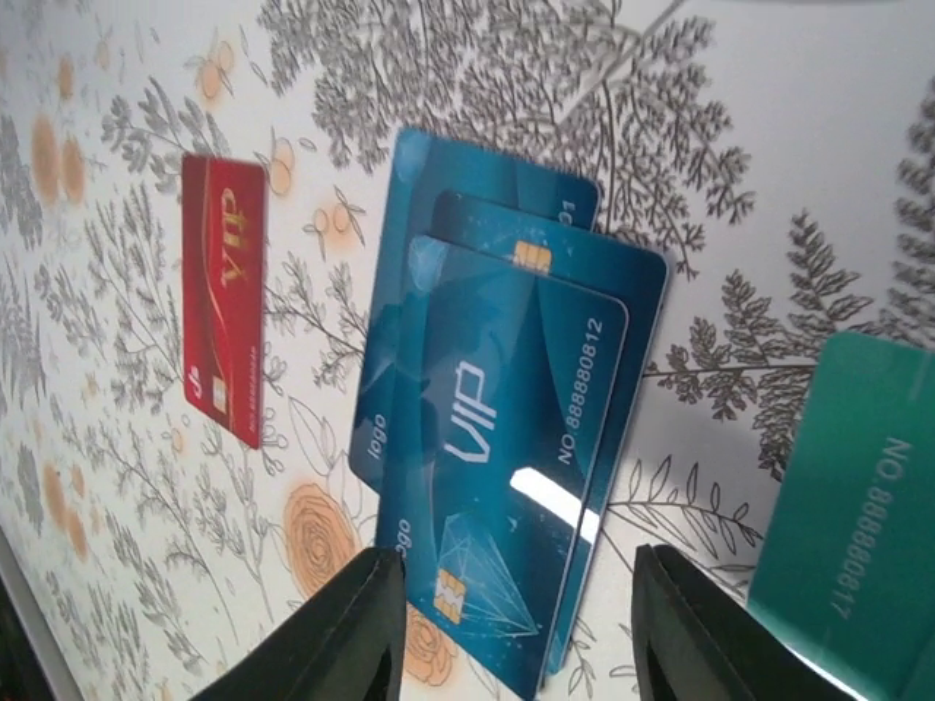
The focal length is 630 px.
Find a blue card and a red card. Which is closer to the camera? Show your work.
Blue card: pixel (509, 335), depth: about 12.0 cm
Red card: pixel (221, 183), depth: about 18.7 cm
Depths: 12.0 < 18.7
Answer: blue card
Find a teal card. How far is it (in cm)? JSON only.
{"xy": [918, 416], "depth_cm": 7.8}
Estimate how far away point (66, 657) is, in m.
0.405
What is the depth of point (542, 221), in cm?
11.2
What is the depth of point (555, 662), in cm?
12.3
